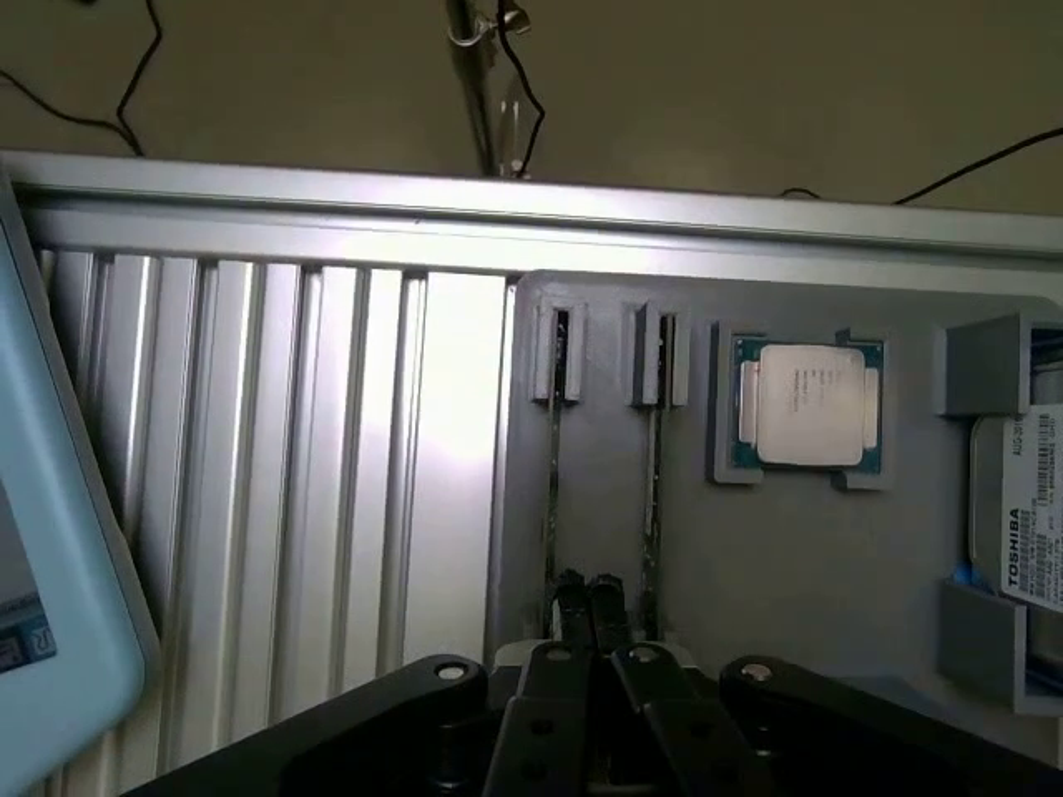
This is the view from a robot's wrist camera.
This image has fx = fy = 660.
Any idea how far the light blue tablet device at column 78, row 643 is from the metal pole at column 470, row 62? About 0.414m, straight-line.
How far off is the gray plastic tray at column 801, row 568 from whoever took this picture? Maybe 0.237m.
